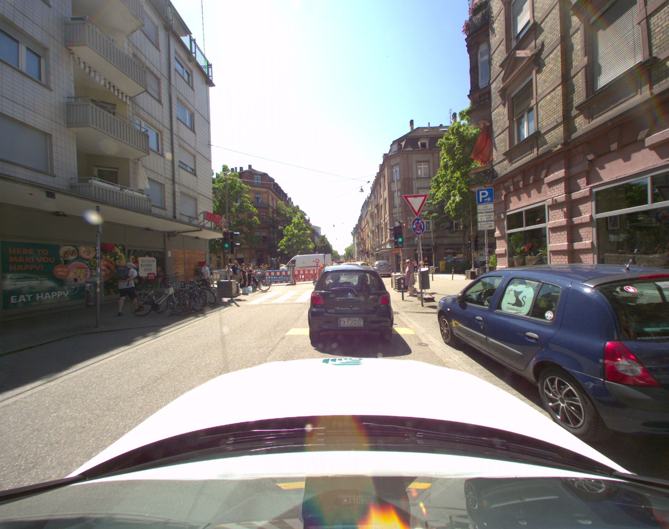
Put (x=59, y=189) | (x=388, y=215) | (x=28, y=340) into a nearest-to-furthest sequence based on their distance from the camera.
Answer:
(x=28, y=340) → (x=59, y=189) → (x=388, y=215)

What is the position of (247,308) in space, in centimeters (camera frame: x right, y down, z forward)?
(-336, 163, 912)

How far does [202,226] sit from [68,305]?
8834mm

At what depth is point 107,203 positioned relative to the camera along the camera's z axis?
325 inches

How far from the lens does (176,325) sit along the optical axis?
22.7 ft

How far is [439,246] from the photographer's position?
31.3 meters

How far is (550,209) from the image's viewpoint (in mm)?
7767

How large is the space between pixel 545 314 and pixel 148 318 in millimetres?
9346

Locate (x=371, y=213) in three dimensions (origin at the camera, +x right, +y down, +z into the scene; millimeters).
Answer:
(7098, -10862, 55817)

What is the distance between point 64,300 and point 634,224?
72.2 feet

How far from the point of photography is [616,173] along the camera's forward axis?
6.05 m

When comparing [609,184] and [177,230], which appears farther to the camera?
[177,230]

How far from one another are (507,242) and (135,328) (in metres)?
12.8

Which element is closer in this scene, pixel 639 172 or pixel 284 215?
pixel 639 172

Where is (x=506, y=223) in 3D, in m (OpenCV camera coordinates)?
(6.81, -1.59, 10.17)

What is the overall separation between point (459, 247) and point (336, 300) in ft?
106

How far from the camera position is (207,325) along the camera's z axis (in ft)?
22.3

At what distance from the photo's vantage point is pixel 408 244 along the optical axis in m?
32.8

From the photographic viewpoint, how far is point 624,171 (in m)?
5.87

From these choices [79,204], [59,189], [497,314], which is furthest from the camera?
[79,204]

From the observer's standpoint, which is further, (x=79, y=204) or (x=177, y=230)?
(x=177, y=230)

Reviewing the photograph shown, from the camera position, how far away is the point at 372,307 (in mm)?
4596

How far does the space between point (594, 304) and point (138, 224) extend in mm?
14806
